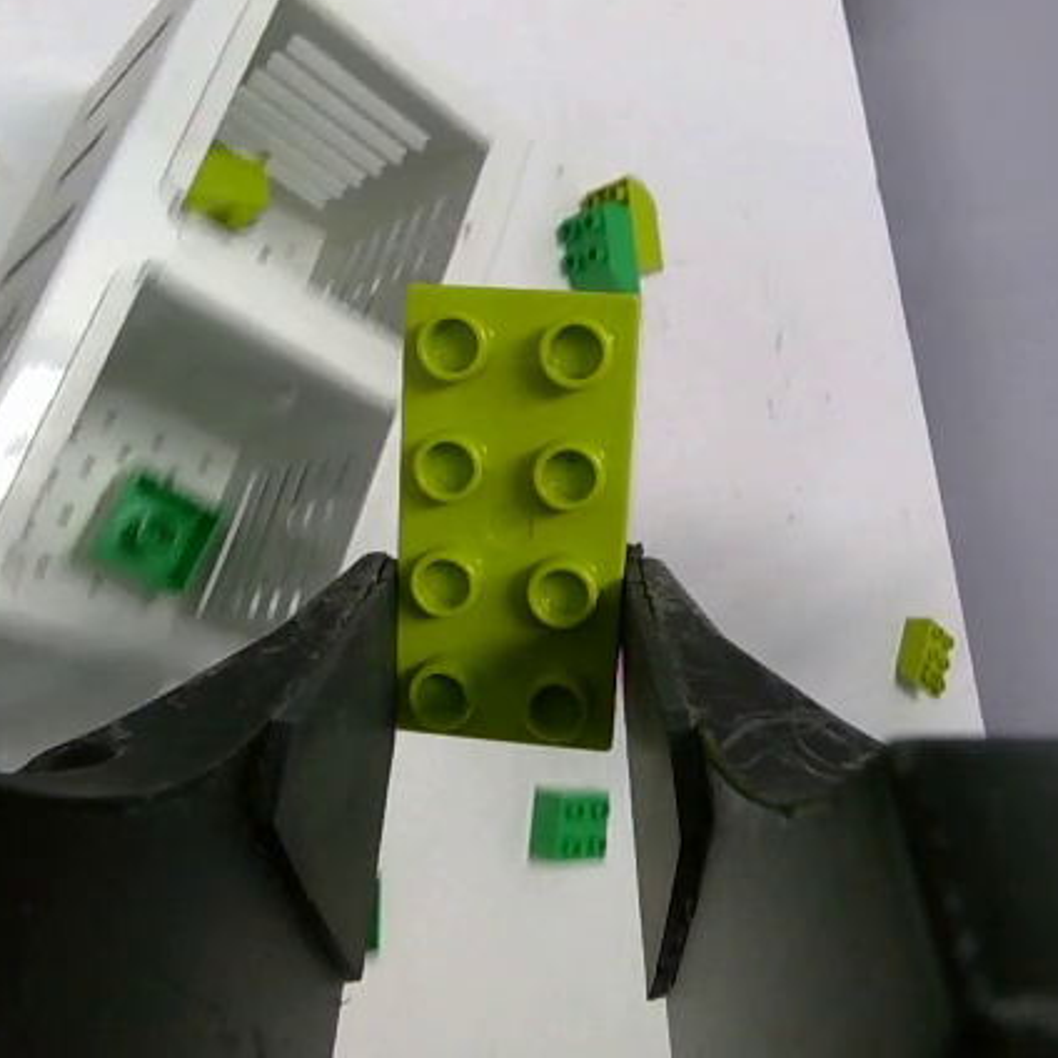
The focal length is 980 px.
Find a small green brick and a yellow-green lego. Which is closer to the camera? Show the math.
Small green brick: pixel (597, 235), depth ≈ 48.2 cm
Yellow-green lego: pixel (520, 373), depth ≈ 13.6 cm
Compare the depths: 13.6 < 48.2
Answer: yellow-green lego
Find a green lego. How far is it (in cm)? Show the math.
Location: (570, 819)
Edges: (533, 825), (605, 828)
Size in the image = √((605 - 533)² + (828 - 825)²) = 72 px
Physical size ≈ 3.4 cm
Depth = focal length × physical size / size in the image = 980 × 3.4 / 72 = 46.3 cm
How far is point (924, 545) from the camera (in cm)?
71.9
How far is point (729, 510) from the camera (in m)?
0.570
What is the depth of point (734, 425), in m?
0.581
